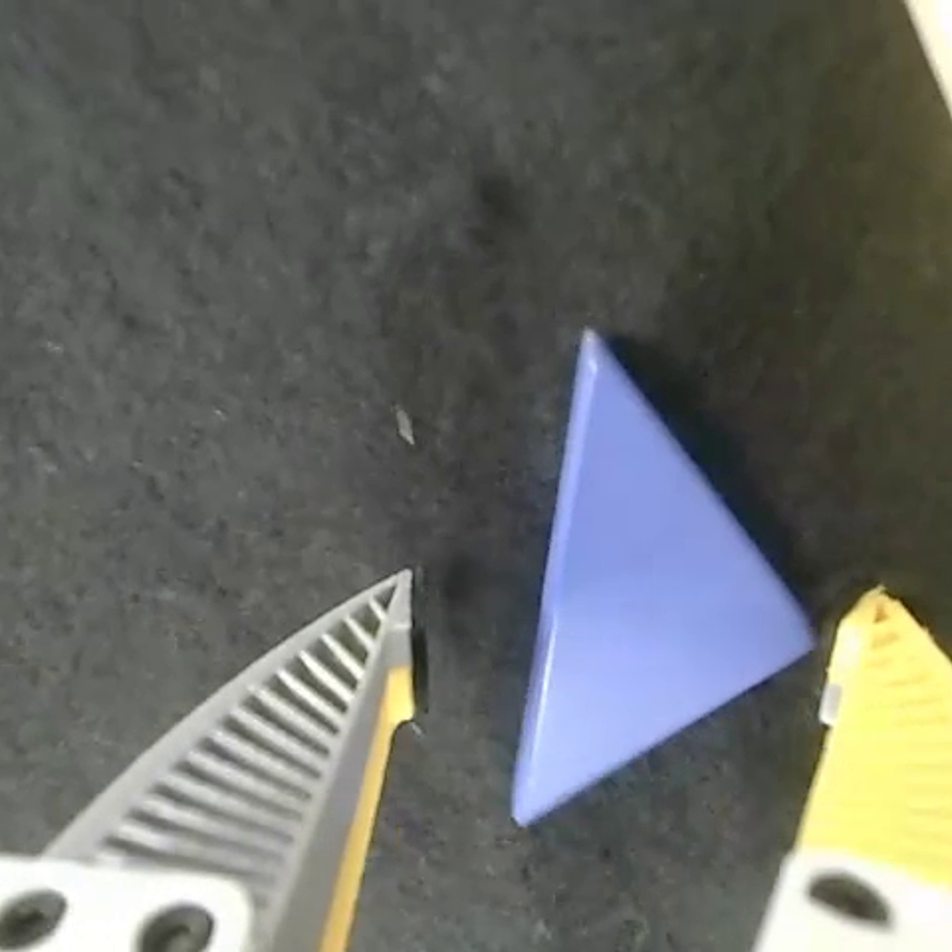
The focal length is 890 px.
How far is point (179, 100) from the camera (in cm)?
12.3
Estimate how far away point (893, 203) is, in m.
0.108
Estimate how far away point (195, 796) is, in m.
0.087
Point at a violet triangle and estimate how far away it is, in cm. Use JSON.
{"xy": [653, 597], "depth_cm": 12.6}
